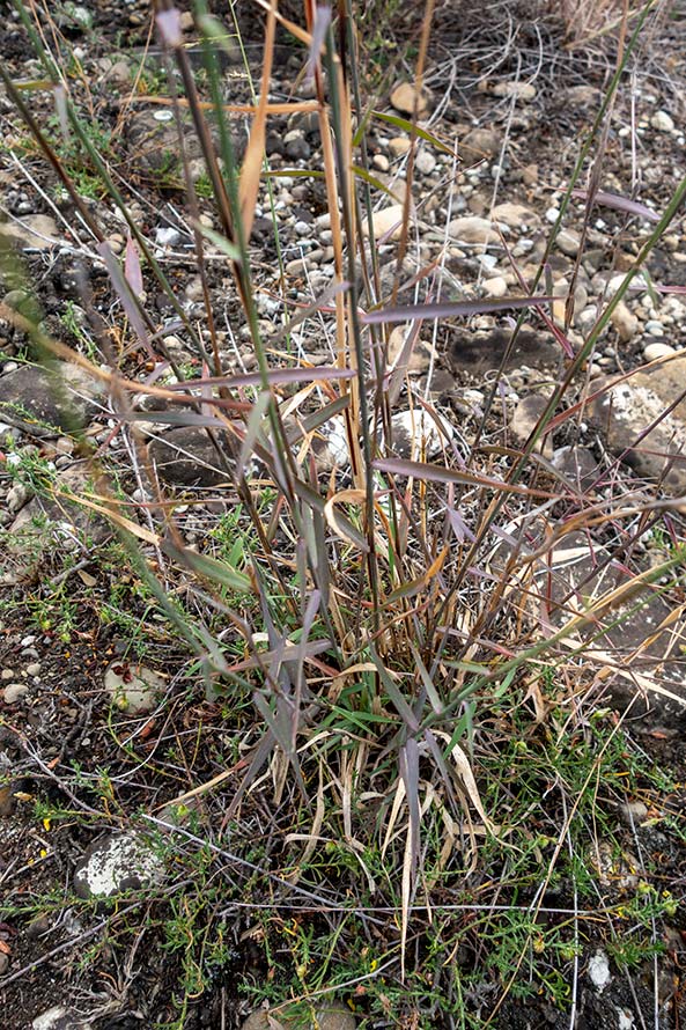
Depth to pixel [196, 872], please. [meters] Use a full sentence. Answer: Seen from the camera, pixel [196, 872] lies at a depth of 0.735 m.
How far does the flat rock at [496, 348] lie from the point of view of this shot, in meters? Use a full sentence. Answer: The z-distance from the camera to the flat rock at [496, 348] is 1.078 m.
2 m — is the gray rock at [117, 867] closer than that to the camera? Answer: yes
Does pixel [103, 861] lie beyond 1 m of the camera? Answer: no
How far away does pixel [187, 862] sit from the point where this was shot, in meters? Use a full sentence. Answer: The image puts pixel [187, 862] at a depth of 0.739 m.
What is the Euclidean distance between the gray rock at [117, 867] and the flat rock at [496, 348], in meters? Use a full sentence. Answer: From the gray rock at [117, 867] to the flat rock at [496, 348] it is 0.608 m.
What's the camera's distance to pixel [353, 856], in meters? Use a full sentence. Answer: The image puts pixel [353, 856] at a depth of 0.730 m.
